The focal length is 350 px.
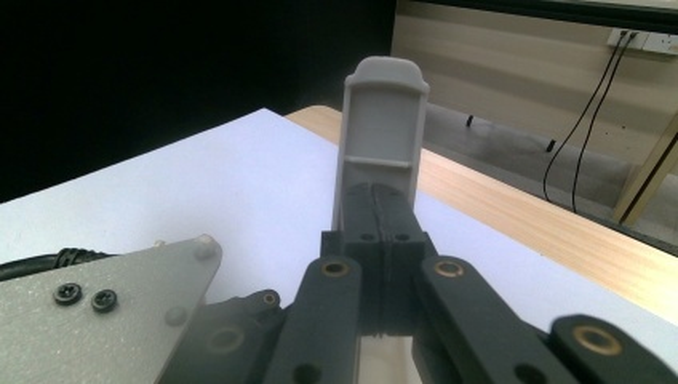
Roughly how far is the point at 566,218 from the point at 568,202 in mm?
1218

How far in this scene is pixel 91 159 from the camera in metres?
0.66

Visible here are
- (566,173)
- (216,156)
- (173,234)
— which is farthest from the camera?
(566,173)

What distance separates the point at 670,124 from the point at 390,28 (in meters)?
0.96

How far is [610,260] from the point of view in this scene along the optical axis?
301 mm

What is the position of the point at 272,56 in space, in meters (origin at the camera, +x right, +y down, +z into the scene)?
(-0.174, -0.356, 0.917)

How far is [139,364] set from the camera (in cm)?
6.4

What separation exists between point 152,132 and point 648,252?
2.682 feet

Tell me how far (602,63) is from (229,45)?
110.2 centimetres

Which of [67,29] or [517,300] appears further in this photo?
[67,29]

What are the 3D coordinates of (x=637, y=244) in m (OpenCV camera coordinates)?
(0.273, 0.048, 0.315)

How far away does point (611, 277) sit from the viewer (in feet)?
0.94

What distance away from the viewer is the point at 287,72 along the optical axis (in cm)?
98.2

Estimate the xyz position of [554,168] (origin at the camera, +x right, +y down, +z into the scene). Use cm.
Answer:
(95.2, -10.1, 152.6)

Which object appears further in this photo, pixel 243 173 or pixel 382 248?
pixel 243 173

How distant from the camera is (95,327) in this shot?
2.63 inches

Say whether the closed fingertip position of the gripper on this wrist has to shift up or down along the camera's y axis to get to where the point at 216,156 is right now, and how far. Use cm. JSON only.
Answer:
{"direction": "up", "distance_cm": 4.9}

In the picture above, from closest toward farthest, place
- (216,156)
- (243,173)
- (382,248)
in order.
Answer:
(382,248) → (243,173) → (216,156)

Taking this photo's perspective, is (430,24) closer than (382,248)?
No

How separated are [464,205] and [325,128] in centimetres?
22.8

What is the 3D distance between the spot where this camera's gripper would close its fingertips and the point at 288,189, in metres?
0.25

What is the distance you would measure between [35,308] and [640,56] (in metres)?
1.39

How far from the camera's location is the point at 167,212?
332 millimetres

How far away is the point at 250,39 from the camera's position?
2.755ft

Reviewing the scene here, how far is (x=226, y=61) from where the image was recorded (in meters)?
0.81

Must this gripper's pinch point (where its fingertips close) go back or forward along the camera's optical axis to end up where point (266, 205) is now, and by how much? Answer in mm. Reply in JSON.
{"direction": "forward", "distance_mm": 222}

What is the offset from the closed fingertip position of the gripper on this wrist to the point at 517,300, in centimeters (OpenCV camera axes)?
(11.8, 7.1, 13.3)
